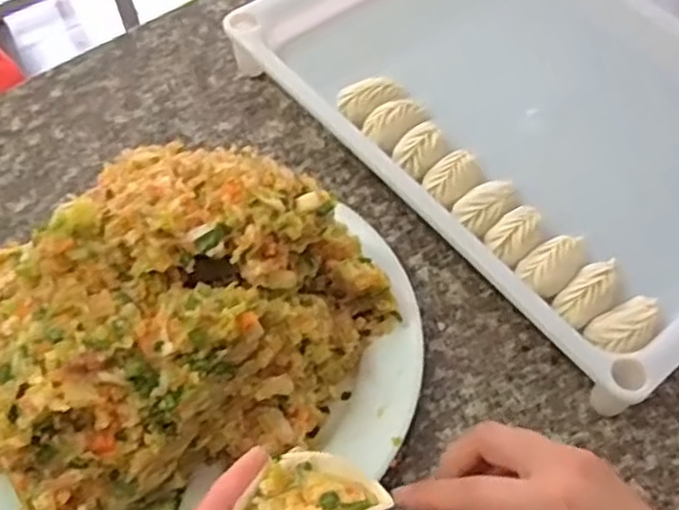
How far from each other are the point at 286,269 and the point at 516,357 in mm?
155

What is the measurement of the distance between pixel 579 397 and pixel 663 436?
2.01 inches

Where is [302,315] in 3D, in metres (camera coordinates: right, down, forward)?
(-0.017, 0.030, 0.367)

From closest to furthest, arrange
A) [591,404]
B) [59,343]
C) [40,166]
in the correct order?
1. [59,343]
2. [591,404]
3. [40,166]

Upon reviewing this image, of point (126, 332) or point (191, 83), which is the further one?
point (191, 83)

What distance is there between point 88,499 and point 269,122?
0.294m

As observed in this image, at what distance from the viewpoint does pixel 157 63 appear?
1.888ft

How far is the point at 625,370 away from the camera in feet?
1.235

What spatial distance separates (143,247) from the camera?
0.351m

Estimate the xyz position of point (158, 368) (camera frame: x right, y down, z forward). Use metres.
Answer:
(-0.080, 0.051, 0.336)

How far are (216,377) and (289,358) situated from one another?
0.143 ft

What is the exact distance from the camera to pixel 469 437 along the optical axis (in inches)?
13.66

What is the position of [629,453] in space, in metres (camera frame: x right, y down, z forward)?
(0.164, 0.112, 0.397)

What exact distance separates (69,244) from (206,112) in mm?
233

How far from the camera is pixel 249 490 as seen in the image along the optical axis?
26.3 centimetres

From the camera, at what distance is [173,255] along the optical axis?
0.353m

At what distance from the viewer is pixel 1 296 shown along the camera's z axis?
0.353m

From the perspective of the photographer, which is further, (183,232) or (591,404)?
(591,404)

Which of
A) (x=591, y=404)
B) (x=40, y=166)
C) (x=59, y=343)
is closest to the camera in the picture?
(x=59, y=343)

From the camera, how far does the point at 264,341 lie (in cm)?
35.0

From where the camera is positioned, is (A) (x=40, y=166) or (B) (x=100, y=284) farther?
(A) (x=40, y=166)

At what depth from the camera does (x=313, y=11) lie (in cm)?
54.8

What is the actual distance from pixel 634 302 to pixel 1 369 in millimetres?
323
